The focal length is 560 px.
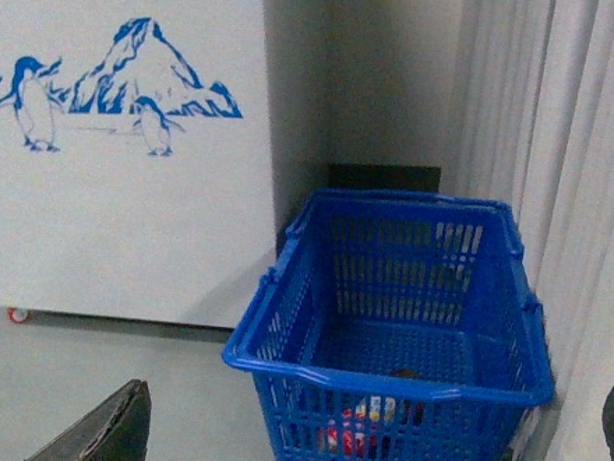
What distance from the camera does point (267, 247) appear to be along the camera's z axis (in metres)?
0.807

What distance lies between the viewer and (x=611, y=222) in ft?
1.444

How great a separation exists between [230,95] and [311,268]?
0.902 ft

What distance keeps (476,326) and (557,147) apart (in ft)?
1.185

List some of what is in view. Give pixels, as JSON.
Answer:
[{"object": "drink", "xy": [348, 433]}, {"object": "blue basket", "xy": [390, 370]}]

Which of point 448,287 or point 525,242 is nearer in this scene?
point 525,242

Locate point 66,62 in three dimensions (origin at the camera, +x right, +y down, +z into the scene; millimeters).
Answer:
(-302, -210, 725)

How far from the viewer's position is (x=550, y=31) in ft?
2.039

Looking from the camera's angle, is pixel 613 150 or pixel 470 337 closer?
pixel 613 150

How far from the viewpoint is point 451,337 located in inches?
36.01

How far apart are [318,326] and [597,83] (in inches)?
21.07

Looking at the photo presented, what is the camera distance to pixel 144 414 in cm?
9.4

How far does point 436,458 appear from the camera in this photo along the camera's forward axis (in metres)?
0.607

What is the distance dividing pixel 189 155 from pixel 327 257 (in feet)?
0.916

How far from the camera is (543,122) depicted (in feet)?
1.923

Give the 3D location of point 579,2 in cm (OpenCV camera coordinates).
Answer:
(24.1, -20.1, 49.7)

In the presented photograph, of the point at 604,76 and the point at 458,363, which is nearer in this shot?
the point at 604,76

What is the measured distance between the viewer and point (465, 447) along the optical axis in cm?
58.3
